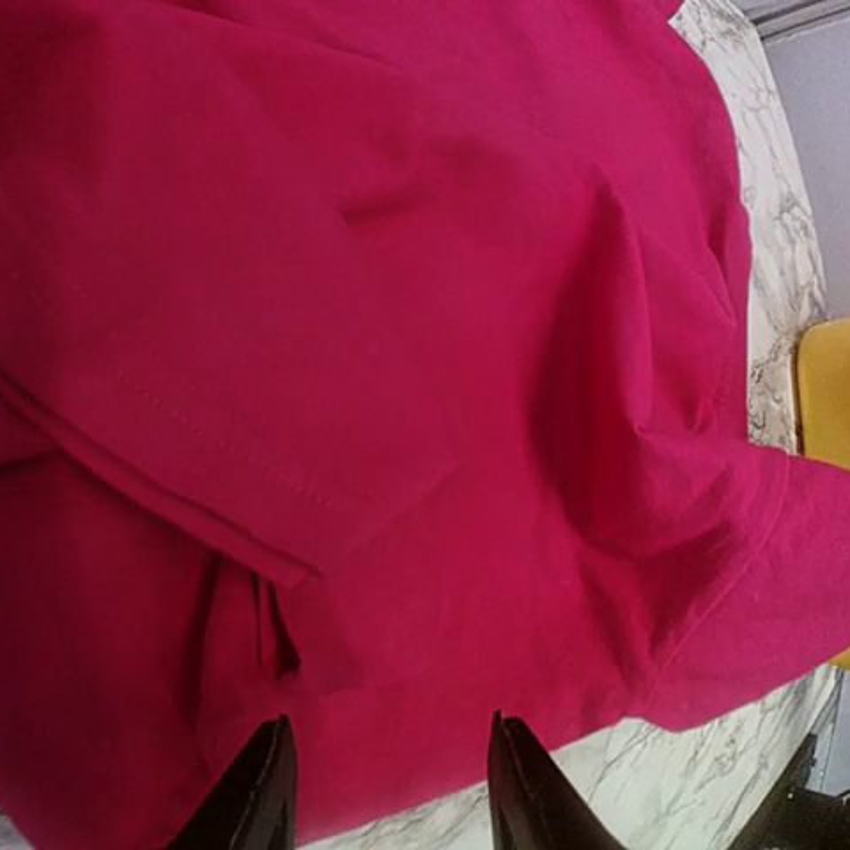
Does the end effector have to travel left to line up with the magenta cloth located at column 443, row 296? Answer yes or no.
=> No.
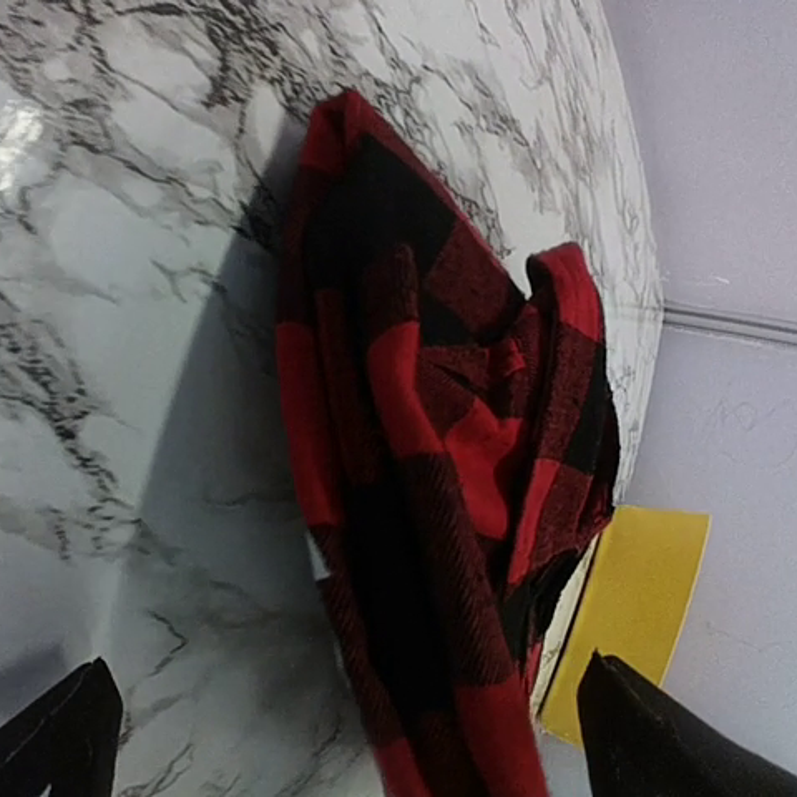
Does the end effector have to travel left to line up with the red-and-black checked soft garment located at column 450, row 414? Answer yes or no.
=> No.
